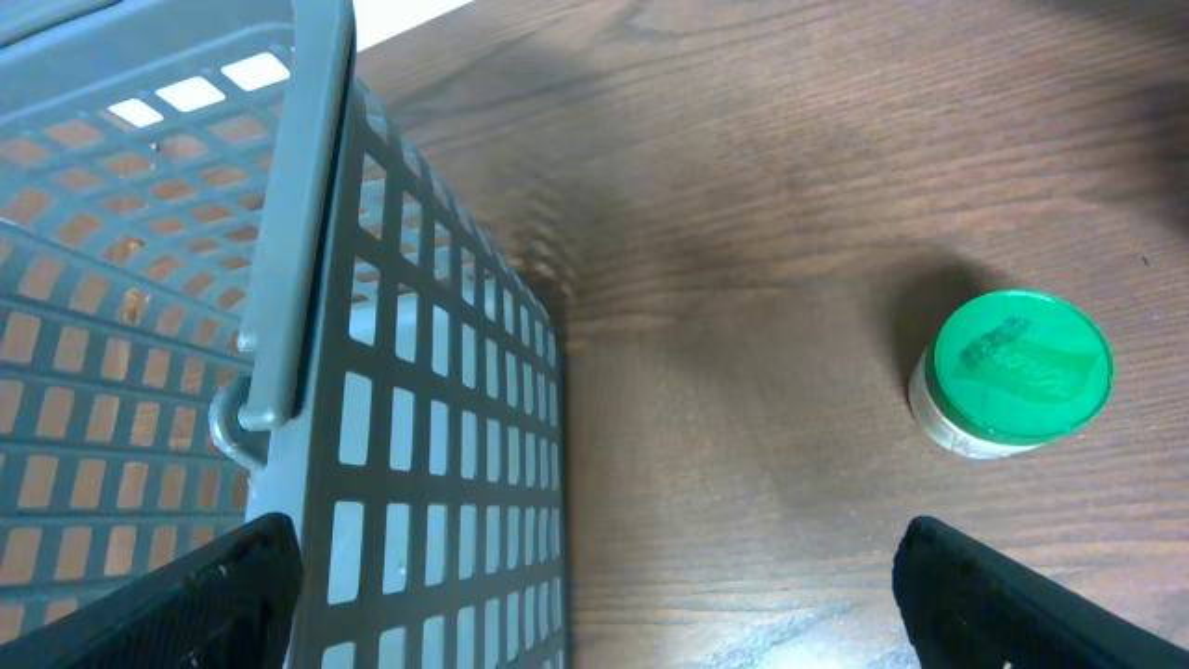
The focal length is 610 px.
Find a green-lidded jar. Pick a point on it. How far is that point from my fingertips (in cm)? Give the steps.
Where the fingertips would meet: at (593, 549), depth ≈ 9.5 cm
Green-lidded jar: at (1009, 387), depth ≈ 24.9 cm
Ahead = object depth - fingertip depth = 24.9 - 9.5 = 15.4 cm
Right of the fingertips ≈ 17.2 cm
Down from the fingertips ≈ -1.2 cm
Straight-line distance = √(ahead² + right² + down²) = √(15.4² + 17.2² + (-1.2)²) = 23.1 cm
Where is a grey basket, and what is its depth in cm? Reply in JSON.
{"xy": [274, 192], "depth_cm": 14.1}
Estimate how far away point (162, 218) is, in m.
0.320
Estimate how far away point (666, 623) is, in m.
0.348
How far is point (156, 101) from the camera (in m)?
0.243
